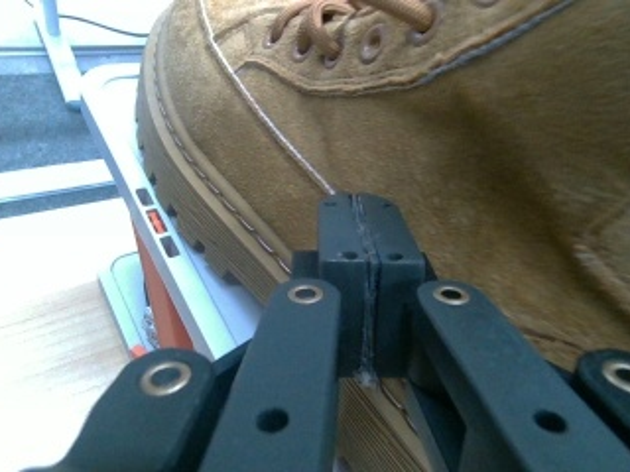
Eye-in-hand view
(1) How far does point [4, 177] lie from the point of view of this shot?
Solution: 105.8 centimeters.
(2) Range to point [245, 174]?
Solution: 15.6 centimeters.
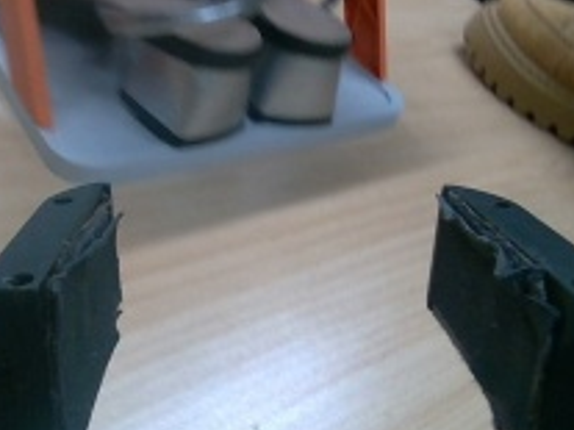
(3) How far does point [561, 181] lie from the point of view of this shot?
Solution: 42.9 centimeters.
(4) Range to point [253, 217]?
Solution: 29.3 centimeters.
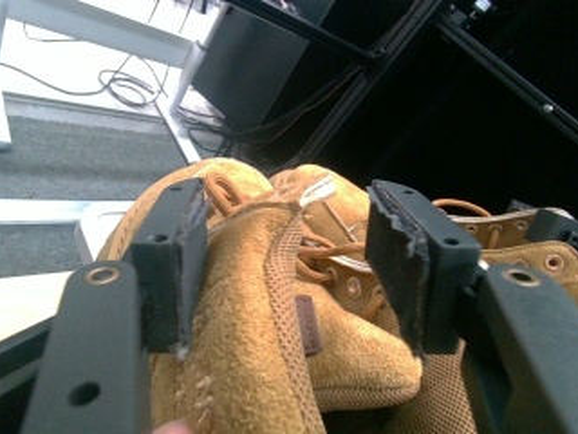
(5) How far does point [143, 18] lie from the point of view of this shot?
Solution: 158.7 centimeters.
(6) Range to point [219, 132]?
Solution: 204.4 centimeters.
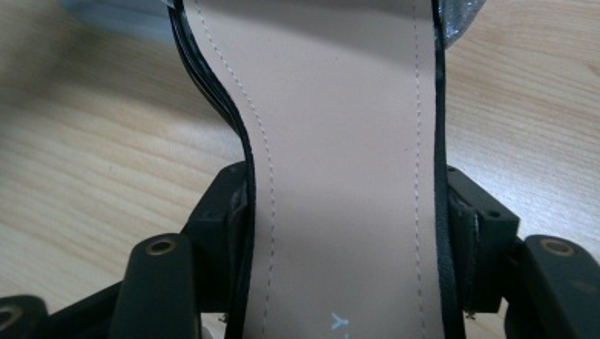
(7) How far does point [194, 175] lie from the point of view of this shot?
Solution: 17.8 centimeters.
(8) Range to point [405, 332]?
Solution: 6.8 centimeters.
